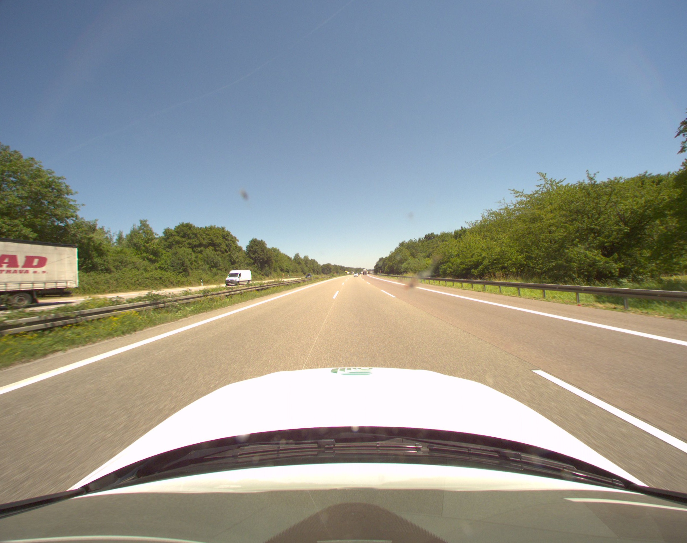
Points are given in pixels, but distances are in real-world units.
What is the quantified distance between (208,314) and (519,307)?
12.7 meters

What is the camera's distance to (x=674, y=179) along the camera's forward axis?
1263cm

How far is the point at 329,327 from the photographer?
7.28m

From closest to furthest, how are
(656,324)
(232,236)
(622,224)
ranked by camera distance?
(656,324) → (622,224) → (232,236)

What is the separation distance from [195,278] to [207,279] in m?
2.83

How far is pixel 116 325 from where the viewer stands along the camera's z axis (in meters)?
7.30

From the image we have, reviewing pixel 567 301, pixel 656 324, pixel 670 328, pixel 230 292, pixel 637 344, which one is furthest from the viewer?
pixel 230 292

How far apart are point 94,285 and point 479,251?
122ft

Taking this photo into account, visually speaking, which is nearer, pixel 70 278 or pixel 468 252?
pixel 70 278

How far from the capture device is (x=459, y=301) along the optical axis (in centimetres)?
1269

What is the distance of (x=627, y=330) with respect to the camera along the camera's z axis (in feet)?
21.0

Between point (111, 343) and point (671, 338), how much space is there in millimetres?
12746

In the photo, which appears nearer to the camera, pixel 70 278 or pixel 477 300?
pixel 477 300

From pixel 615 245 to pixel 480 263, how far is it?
1246 centimetres

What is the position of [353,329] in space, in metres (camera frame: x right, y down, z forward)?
(0.15, 1.58, 6.86)

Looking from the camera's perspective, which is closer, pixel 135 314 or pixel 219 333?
pixel 219 333

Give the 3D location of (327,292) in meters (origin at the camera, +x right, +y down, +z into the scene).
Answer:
(-1.62, 1.80, 20.39)

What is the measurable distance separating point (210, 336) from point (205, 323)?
2238 millimetres

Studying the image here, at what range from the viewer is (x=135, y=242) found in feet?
132

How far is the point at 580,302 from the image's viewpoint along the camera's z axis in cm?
1163

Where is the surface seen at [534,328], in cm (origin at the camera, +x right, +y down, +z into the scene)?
(483, 149, 665)

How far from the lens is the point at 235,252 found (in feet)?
222

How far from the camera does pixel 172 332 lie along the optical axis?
718 cm
